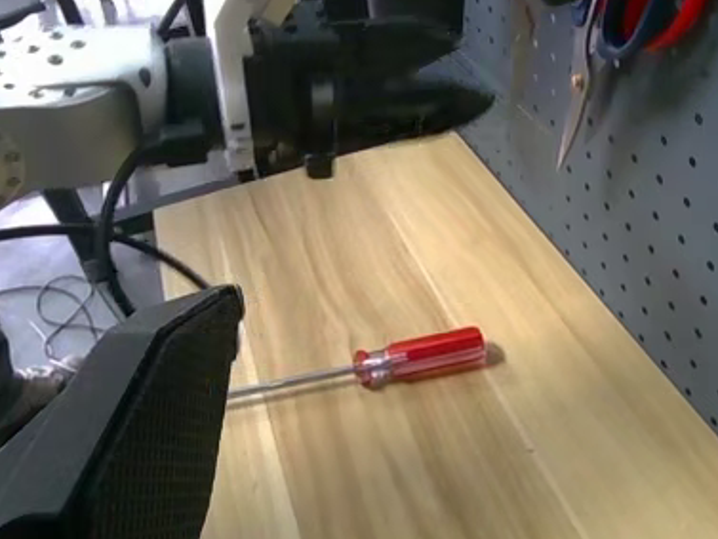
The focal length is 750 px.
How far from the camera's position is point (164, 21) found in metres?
0.324

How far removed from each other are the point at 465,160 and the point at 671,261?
28.7cm

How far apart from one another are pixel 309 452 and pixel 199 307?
1.154ft

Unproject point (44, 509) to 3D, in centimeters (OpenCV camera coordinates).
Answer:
(-2.5, 1.9, 6.3)

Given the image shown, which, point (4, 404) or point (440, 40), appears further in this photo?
point (4, 404)

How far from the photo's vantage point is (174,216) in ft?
2.117

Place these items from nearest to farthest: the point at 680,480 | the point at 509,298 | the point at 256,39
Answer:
1. the point at 256,39
2. the point at 680,480
3. the point at 509,298

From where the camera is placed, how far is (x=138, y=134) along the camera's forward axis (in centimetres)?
30.3

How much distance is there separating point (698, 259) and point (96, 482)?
34.5 cm

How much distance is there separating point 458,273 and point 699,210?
213 mm

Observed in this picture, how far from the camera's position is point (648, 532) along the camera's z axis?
36.5 cm

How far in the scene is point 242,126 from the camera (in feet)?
0.984

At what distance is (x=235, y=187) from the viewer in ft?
2.183

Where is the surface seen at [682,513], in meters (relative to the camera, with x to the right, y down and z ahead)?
(0.162, 0.122, 0.369)

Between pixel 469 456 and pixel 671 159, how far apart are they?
19.1 cm

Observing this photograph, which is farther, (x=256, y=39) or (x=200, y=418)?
(x=256, y=39)

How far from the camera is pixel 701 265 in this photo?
35.3 cm

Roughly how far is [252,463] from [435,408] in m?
0.109

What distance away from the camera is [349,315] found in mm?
517

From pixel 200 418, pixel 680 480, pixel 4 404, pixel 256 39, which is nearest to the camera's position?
pixel 200 418

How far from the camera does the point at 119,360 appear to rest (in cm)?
7.9

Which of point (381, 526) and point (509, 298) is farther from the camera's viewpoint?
point (509, 298)

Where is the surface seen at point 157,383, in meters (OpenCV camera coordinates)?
(-0.020, 0.012, 0.079)
